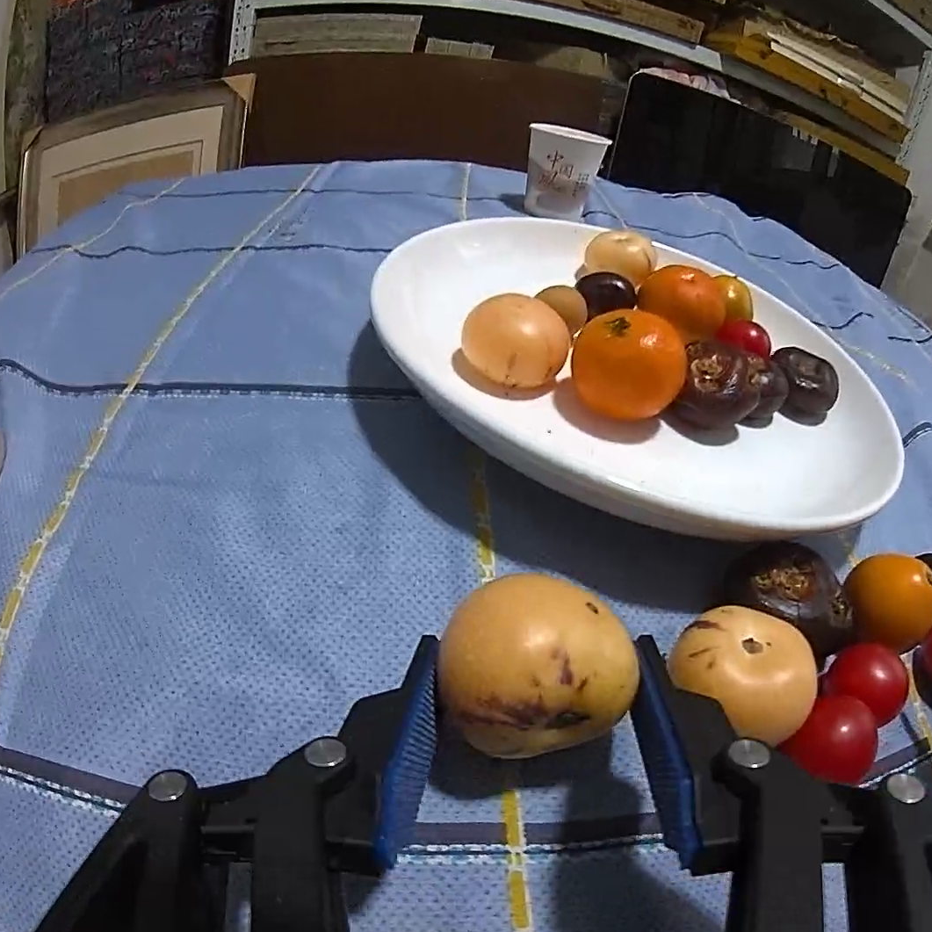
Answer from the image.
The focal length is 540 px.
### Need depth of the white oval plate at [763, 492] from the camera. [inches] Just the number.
8.0

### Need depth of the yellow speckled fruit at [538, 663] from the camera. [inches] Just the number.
3.7

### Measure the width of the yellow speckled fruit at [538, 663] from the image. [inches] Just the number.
1.5

